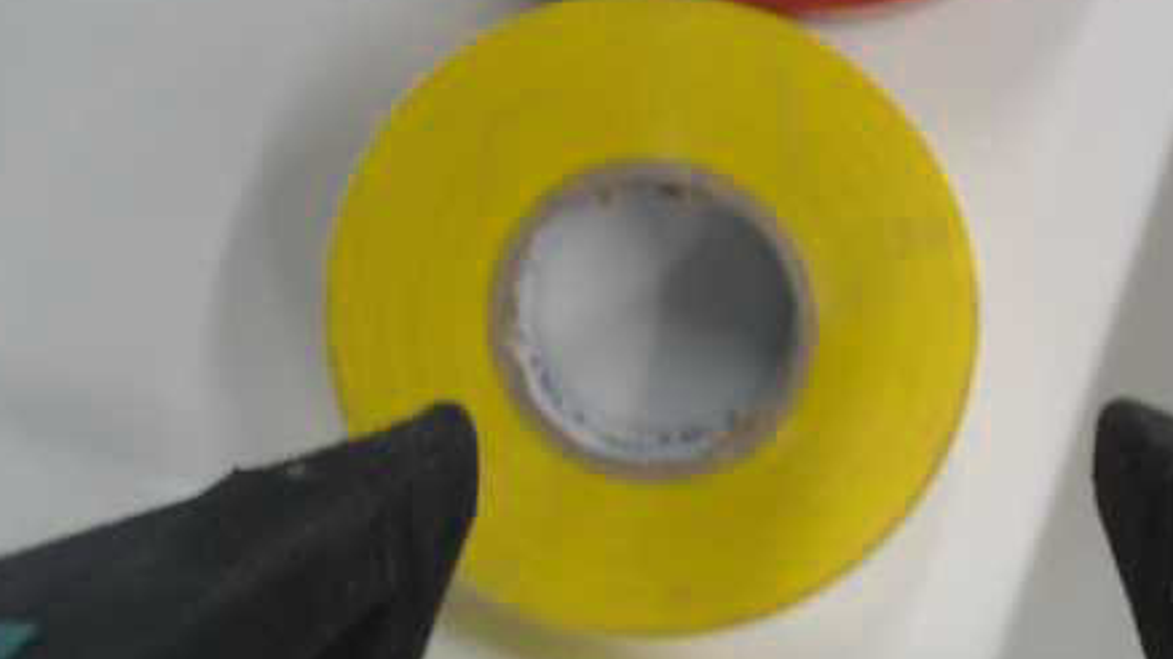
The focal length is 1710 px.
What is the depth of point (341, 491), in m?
0.130
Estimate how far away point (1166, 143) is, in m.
0.213
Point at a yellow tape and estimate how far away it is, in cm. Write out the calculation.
Position in the image: (590, 81)
Edge pixels: (458, 51), (852, 563)
Apparent size = √((852 - 458)² + (563 - 51)²) = 646 px
Physical size ≈ 7.3 cm
Distance from the camera = focal length · physical size / apparent size = 1710 · 7.3 / 646 = 19.3 cm
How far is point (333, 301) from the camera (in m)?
0.193
